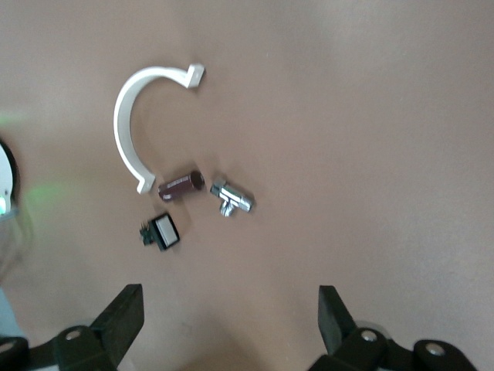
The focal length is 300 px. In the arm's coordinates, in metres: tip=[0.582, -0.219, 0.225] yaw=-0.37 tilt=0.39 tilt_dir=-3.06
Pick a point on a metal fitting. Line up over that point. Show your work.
Metal fitting: pixel (221, 189)
Going straight down, the gripper lands at: (304, 194)
Gap right in the image ≈ -0.104 m
Gap up in the image ≈ 0.003 m
Image right, in the arm's axes = (cos(yaw), sin(yaw)) = (cos(-0.37), sin(-0.37)) = (0.932, -0.362)
Image up, in the arm's axes = (-sin(yaw), cos(yaw)) = (0.362, 0.932)
Move = gap right × image right + gap up × image up = -0.104 × (0.932, -0.362) + 0.003 × (0.362, 0.932) = (-0.096, 0.040) m
Goal = tip + move = (0.582, -0.219) + (-0.096, 0.040) = (0.486, -0.179) m
Length of the move = √((-0.096)² + 0.040²) = 0.104 m
Lined up before the move (within 0.02 m)? 0.104 ≥ 0.02, so no
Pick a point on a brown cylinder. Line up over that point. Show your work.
Brown cylinder: pixel (170, 191)
Going straight down, the gripper lands at: (304, 194)
Gap right in the image ≈ -0.180 m
Gap up in the image ≈ -0.003 m
Image right, in the arm's axes = (cos(yaw), sin(yaw)) = (cos(-0.37), sin(-0.37)) = (0.932, -0.362)
Image up, in the arm's axes = (-sin(yaw), cos(yaw)) = (0.362, 0.932)
Move = gap right × image right + gap up × image up = -0.180 × (0.932, -0.362) + (-0.003) × (0.362, 0.932) = (-0.169, 0.062) m
Goal = tip + move = (0.582, -0.219) + (-0.169, 0.062) = (0.413, -0.157) m
Length of the move = √((-0.169)² + 0.062²) = 0.180 m
Lined up before the move (within 0.02 m)? 0.180 ≥ 0.02, so no
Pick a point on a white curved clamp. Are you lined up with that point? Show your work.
White curved clamp: pixel (189, 79)
Going straight down, the gripper lands at: (304, 194)
Gap right in the image ≈ -0.139 m
Gap up in the image ≈ 0.140 m
Image right, in the arm's axes = (cos(yaw), sin(yaw)) = (cos(-0.37), sin(-0.37)) = (0.932, -0.362)
Image up, in the arm's axes = (-sin(yaw), cos(yaw)) = (0.362, 0.932)
Move = gap right × image right + gap up × image up = -0.139 × (0.932, -0.362) + 0.140 × (0.362, 0.932) = (-0.079, 0.181) m
Goal = tip + move = (0.582, -0.219) + (-0.079, 0.181) = (0.503, -0.038) m
Length of the move = √((-0.079)² + 0.181²) = 0.197 m
Lined up (within 0.02 m)? 0.197 ≥ 0.02, so no
